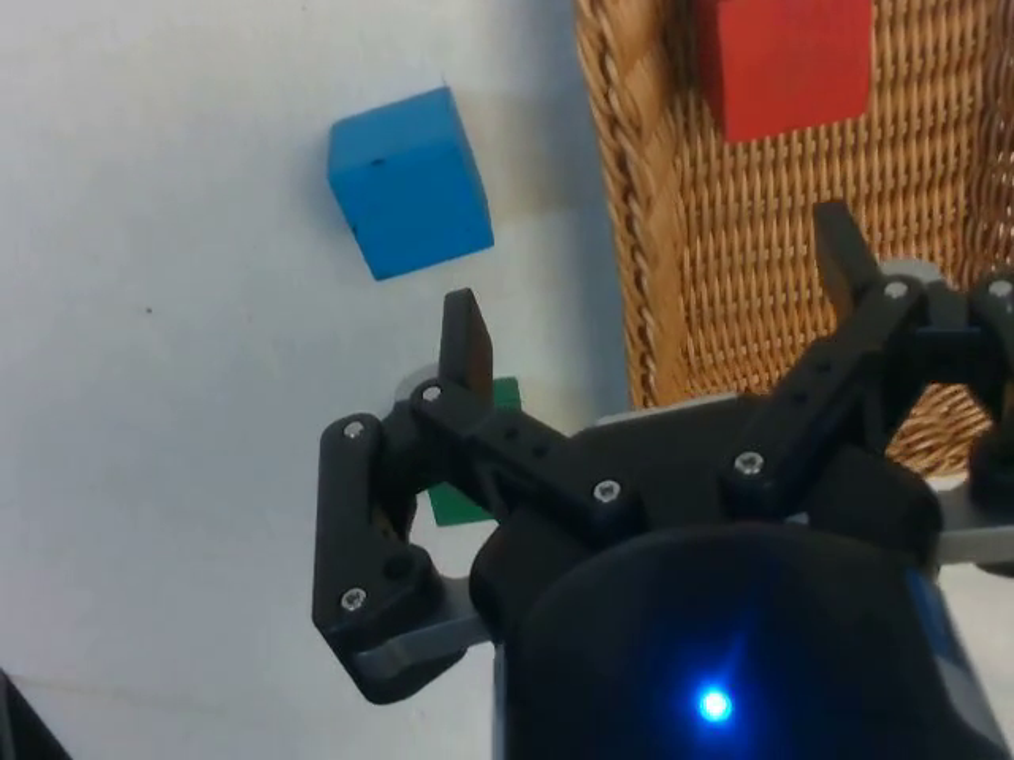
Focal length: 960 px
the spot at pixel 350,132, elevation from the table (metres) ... 0.016
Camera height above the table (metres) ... 0.377
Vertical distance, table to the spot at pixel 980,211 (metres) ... 0.018
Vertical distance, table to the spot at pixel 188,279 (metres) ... 0.000
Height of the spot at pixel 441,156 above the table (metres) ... 0.049
